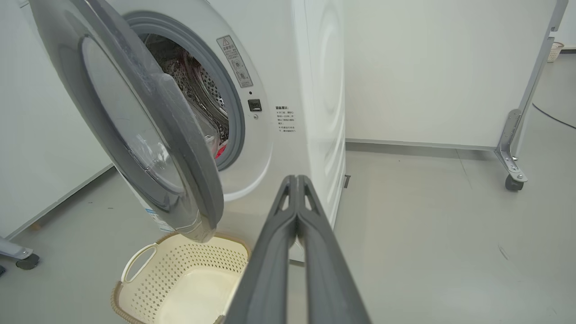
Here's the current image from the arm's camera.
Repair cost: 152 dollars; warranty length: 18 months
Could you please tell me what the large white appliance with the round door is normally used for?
Washing clothes
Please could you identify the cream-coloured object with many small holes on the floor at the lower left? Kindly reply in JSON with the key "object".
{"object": "laundry basket"}
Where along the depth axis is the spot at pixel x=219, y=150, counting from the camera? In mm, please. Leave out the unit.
472
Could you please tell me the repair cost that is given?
152 dollars
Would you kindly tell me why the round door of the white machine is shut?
The round door is actually open, not shut.
